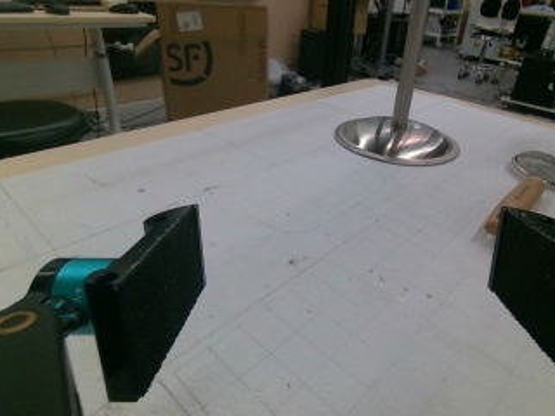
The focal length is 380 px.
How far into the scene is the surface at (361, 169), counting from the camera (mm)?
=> 375
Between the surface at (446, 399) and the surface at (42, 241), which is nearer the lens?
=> surface at (446, 399)
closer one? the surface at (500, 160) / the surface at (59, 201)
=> surface at (59, 201)
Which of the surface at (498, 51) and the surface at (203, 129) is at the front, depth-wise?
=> surface at (203, 129)
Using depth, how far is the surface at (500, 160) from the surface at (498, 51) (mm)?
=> 4167
